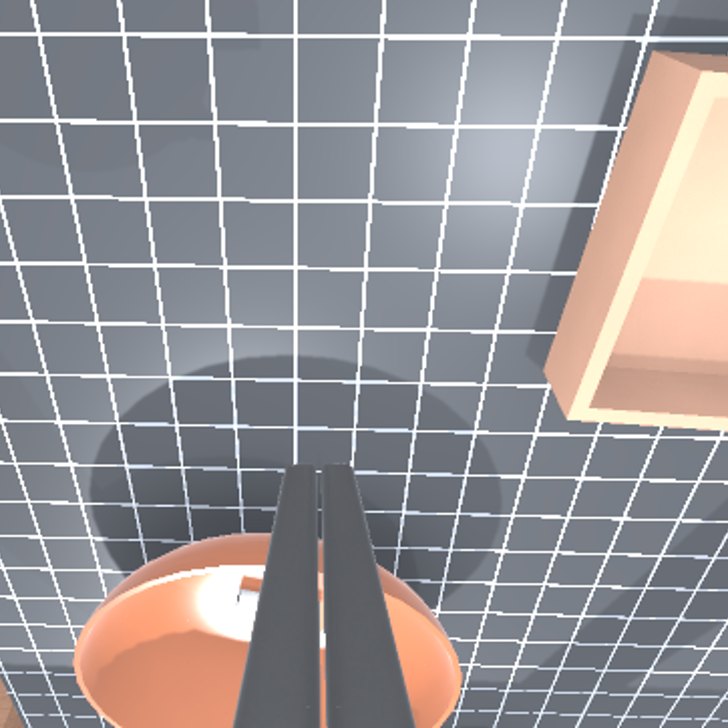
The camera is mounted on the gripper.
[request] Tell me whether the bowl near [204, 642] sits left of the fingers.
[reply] yep
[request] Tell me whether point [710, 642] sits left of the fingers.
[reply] nope
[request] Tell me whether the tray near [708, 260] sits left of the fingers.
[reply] nope
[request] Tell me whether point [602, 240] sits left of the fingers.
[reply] nope
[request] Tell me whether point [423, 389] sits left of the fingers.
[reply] nope
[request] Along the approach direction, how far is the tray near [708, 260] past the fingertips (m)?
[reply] 0.114 m
